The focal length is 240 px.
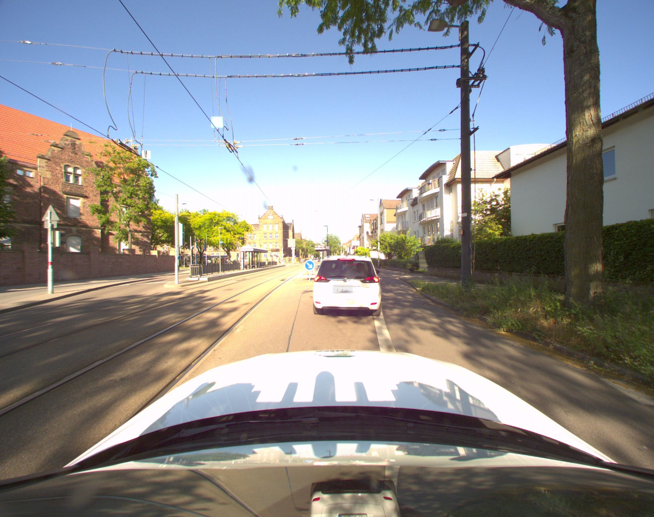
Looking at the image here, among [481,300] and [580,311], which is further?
[481,300]

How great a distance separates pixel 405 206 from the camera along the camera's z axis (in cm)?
3861

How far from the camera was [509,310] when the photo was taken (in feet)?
17.5

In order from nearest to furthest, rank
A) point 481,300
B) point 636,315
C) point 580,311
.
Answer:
point 636,315
point 580,311
point 481,300

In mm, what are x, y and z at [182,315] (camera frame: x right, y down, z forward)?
(-4243, 1630, 6954)

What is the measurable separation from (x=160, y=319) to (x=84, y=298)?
25.3 feet

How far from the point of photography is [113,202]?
30.5 meters

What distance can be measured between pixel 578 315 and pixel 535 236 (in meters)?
6.60

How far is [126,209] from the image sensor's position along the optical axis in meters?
31.9

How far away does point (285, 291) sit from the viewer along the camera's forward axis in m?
11.6

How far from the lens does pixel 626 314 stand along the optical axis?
3860 millimetres

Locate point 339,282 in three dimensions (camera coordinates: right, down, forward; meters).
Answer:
(0.20, 0.61, 6.05)

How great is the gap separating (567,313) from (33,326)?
11969mm

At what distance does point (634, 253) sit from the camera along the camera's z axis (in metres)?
6.28

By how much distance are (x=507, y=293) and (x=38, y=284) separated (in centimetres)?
2429

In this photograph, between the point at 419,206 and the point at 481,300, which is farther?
the point at 419,206

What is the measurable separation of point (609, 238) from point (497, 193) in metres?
14.4

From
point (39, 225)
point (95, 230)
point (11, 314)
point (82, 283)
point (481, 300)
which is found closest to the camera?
point (481, 300)

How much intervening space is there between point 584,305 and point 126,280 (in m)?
25.9

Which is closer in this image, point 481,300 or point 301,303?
point 481,300

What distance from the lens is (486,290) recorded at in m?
7.22

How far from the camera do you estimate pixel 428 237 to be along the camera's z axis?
28268mm

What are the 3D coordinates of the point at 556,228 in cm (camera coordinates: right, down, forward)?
(1533, -189, 1667)
